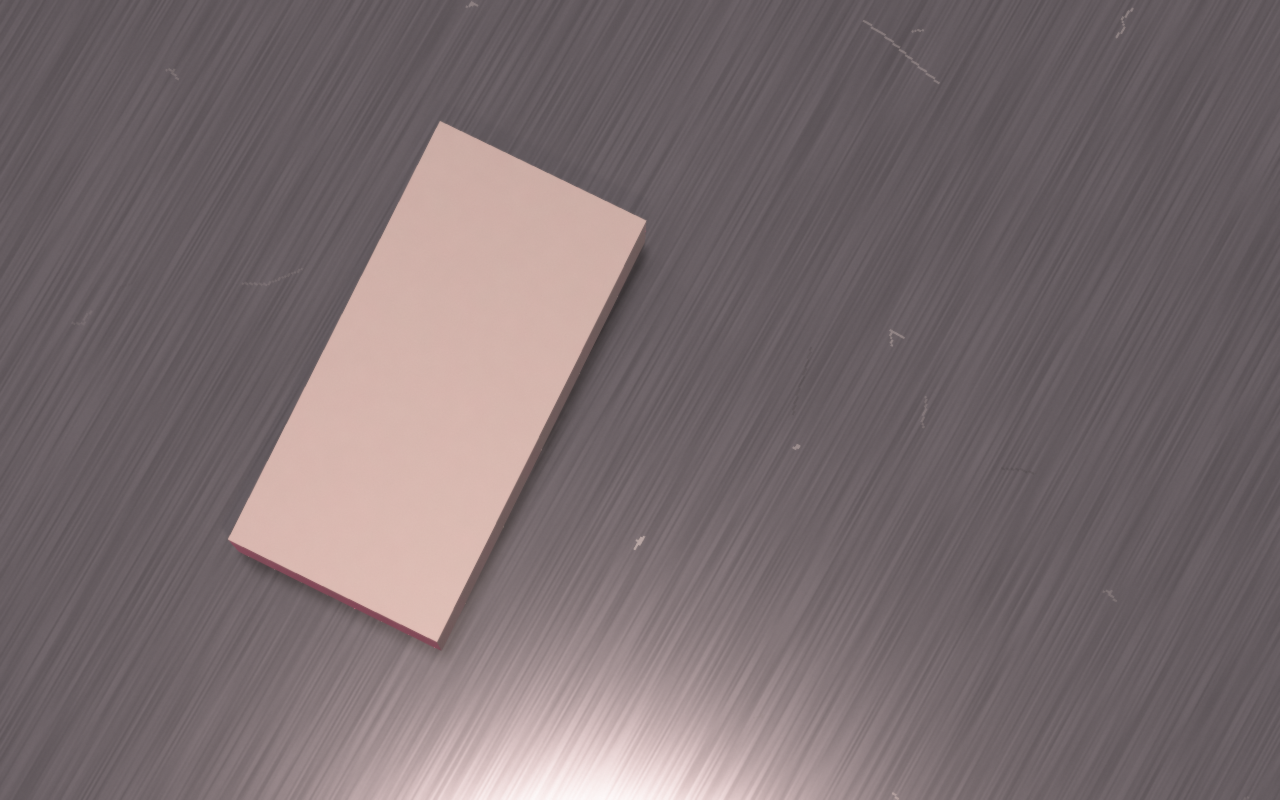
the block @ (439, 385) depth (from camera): 85.0 cm
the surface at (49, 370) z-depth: 87.5 cm
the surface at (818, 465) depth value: 87.4 cm
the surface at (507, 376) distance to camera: 85.0 cm
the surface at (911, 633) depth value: 86.9 cm
